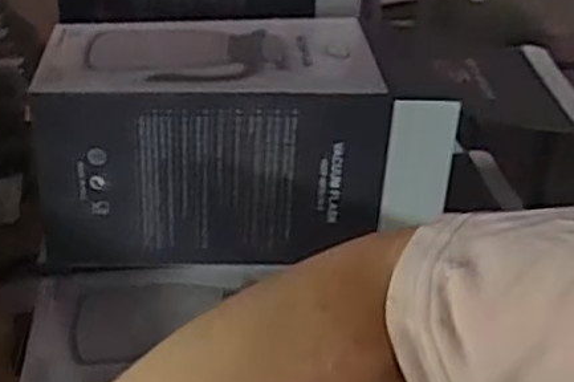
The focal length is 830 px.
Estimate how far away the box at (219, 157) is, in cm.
66.0
